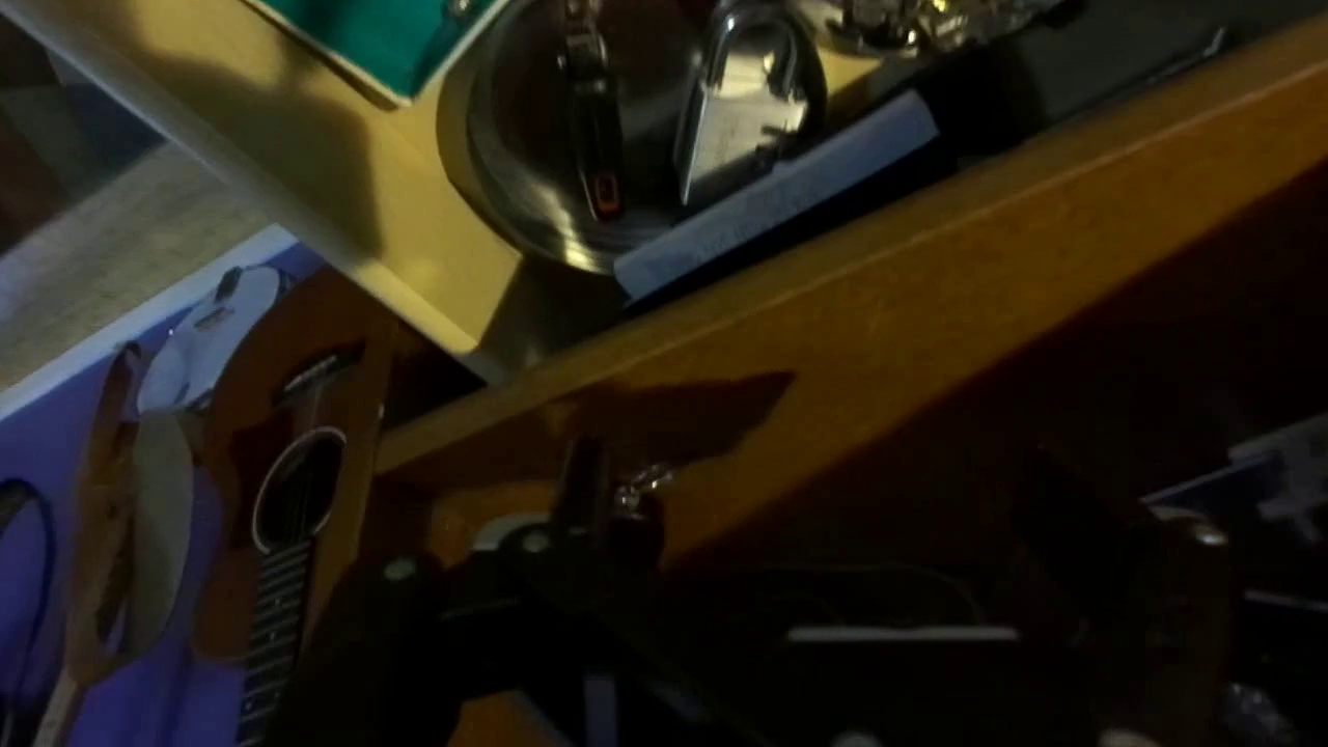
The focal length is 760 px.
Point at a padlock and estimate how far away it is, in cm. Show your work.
Location: (744, 115)
Endpoints: (692, 90), (805, 128)
Apparent size = sqrt((805 - 692)^2 + (128 - 90)^2) = 119 px
Physical size ≈ 4.3 cm
Distance from the camera = focal length * physical size / apparent size = 760 * 4.3 / 119 = 27.5 cm
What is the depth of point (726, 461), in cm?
25.8
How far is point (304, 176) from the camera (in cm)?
22.3
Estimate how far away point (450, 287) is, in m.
0.270
